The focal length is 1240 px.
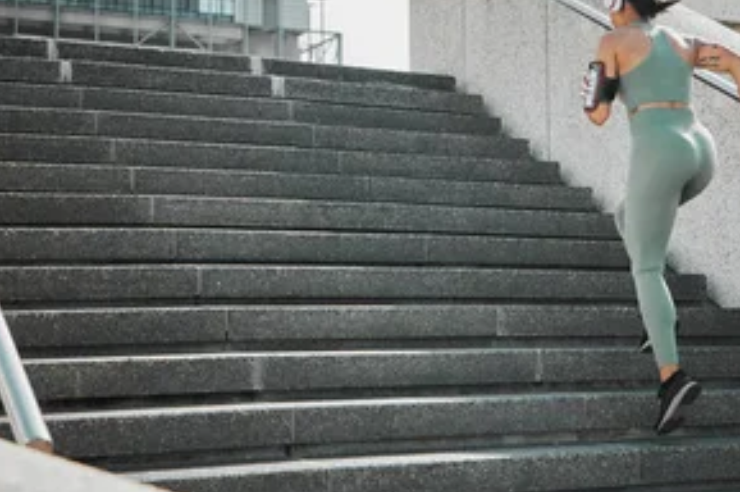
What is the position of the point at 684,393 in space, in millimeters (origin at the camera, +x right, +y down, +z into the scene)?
(1301, 611, 5016)

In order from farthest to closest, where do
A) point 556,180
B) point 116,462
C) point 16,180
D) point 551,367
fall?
1. point 556,180
2. point 16,180
3. point 551,367
4. point 116,462

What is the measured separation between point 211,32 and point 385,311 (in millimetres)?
34145

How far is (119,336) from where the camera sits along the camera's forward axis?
5498mm

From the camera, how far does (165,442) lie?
186 inches

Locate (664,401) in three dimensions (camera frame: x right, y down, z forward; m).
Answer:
(1.23, 0.65, 5.06)

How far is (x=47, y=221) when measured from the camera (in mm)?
6448

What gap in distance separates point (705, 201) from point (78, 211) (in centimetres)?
345

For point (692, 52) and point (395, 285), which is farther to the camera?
point (395, 285)

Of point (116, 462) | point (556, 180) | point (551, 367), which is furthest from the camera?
point (556, 180)

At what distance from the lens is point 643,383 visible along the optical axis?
584 cm

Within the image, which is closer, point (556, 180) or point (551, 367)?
point (551, 367)

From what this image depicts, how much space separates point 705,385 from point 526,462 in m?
1.45

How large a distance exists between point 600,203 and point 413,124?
1.61 metres

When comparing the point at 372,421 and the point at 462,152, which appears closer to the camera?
the point at 372,421

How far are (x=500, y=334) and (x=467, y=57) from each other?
420cm

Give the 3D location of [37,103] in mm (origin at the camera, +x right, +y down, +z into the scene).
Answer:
(-2026, -874, 7840)

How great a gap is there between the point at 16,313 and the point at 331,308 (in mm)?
1376

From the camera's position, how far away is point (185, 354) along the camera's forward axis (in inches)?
214

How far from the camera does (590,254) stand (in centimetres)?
698

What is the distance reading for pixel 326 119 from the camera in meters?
8.48

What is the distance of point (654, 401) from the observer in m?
5.51

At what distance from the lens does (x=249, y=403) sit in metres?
5.15
